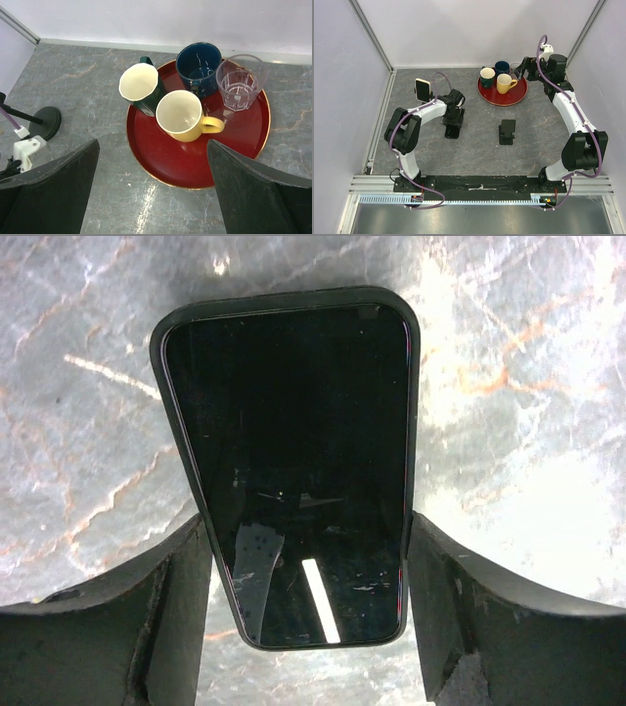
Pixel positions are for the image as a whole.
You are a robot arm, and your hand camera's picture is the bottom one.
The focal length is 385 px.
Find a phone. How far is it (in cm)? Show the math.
Location: (293, 432)
Edge pixels: (189, 481), (414, 461)
Apparent span = √((414 - 189)² + (481 - 461)²) = 226 px
Physical span ≈ 7.5 cm
Depth = focal length · physical span / apparent span = 385 · 7.5 / 226 = 12.8 cm
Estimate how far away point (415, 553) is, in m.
0.13
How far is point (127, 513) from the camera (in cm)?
15.5
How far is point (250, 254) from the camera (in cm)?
10.3
